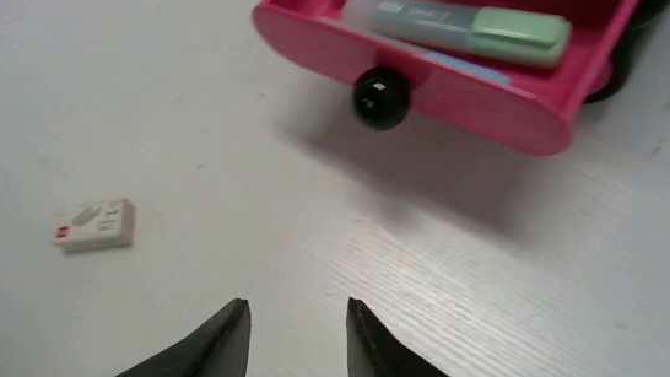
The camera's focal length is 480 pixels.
(1) Test item: indicate whether the point at <453, 23> is located left or right of the gripper.
Solution: Right.
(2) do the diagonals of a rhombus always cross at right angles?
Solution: Yes, the diagonals of any rhombus are perpendicular to each other.
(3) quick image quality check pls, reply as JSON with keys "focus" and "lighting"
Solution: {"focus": "soft, slightly blurry", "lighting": "dim and uneven, with soft shadows"}
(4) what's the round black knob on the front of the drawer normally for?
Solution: It's normally gripped to pull the drawer open or push it shut.
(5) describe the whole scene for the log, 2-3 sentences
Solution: A pink drawer with a round black knob sits at the top of the view, holding a translucent cylindrical item with a pale green end. A small white block with a red mark lies on the pale surface to the left. Two dark gripper fingers show at the bottom edge.
